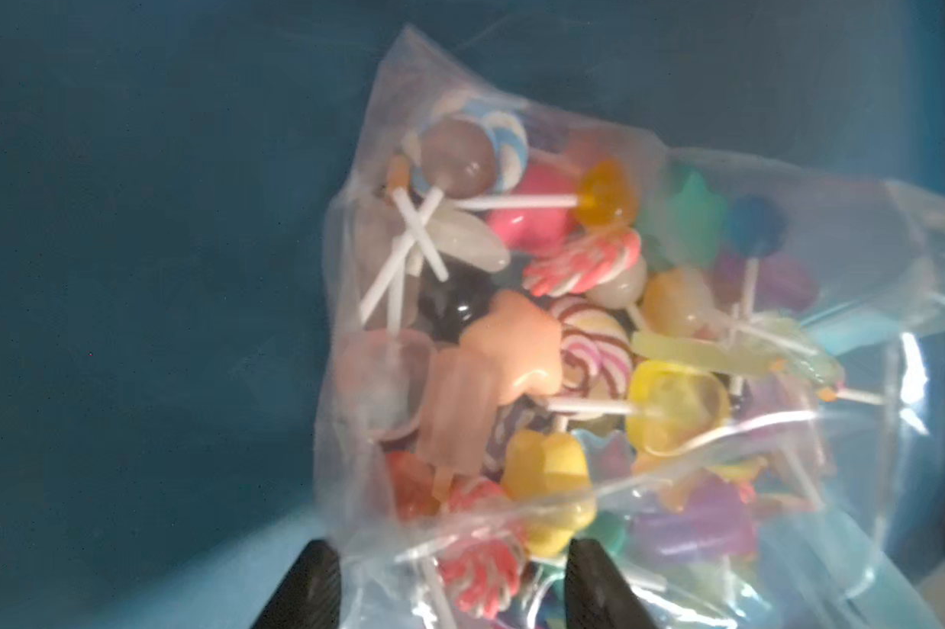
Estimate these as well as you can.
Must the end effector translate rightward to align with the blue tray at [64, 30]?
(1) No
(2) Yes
1
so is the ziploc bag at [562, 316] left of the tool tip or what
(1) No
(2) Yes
1
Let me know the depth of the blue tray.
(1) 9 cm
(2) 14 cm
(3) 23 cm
1
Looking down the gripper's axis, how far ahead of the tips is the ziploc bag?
3 cm
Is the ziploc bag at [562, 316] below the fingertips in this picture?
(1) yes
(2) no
2
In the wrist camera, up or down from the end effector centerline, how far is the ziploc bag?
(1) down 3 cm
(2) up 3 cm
2
